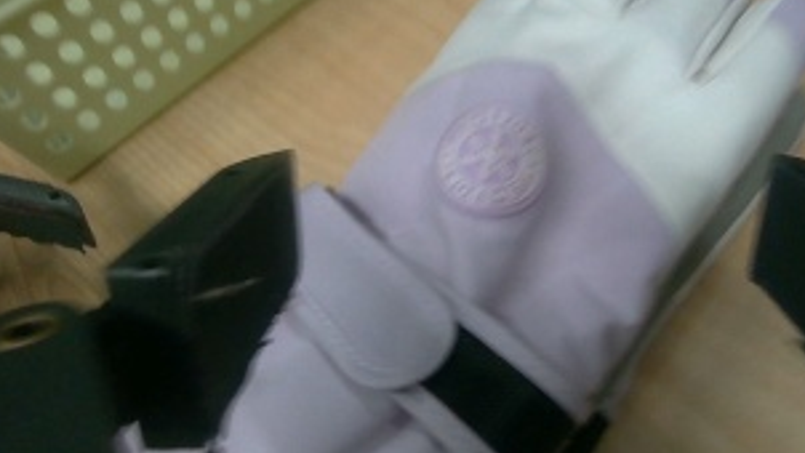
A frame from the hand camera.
(1) What displacement of the round embossed badge at column 491, row 147, in camera-frame left/right, up/down and forward/back, would make it coincide with the lilac-and-white padded fabric glove at column 499, row 235?
A. right 0.2 cm, then down 2.2 cm, then back 0.6 cm
B. right 0.2 cm, then up 2.2 cm, then back 0.6 cm
Solution: A
(2) Based on the image, is the round embossed badge more than 1.3 cm across?
A. No
B. Yes
Solution: B
